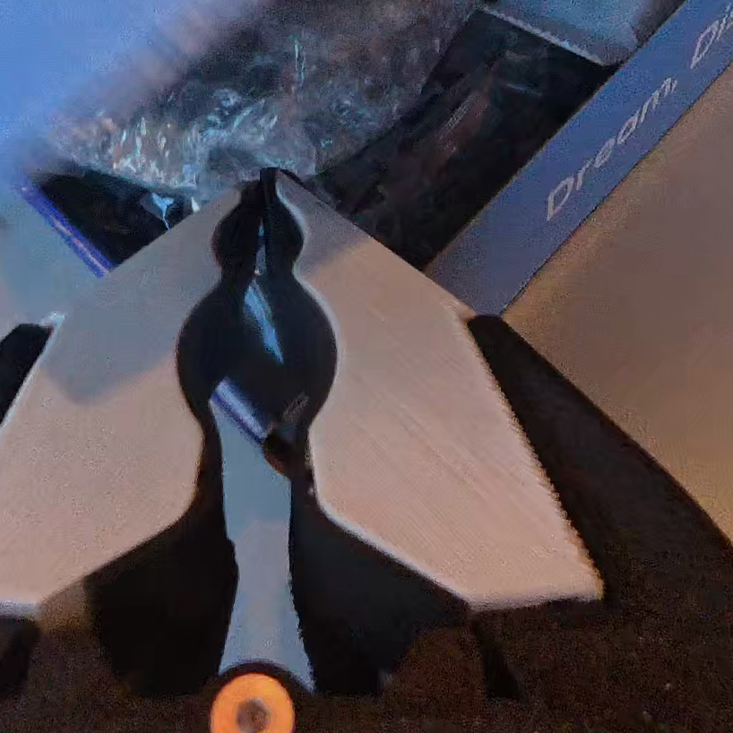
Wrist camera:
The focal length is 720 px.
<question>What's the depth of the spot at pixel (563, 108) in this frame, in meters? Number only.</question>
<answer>0.171</answer>
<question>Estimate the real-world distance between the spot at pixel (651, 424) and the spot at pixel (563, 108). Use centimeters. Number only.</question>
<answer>7.8</answer>
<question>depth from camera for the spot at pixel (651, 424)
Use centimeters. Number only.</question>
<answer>18.7</answer>
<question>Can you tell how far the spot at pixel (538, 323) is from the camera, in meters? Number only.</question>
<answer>0.200</answer>
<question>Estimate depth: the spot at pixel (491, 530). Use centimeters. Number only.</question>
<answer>7.5</answer>
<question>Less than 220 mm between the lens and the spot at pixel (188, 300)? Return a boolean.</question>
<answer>true</answer>
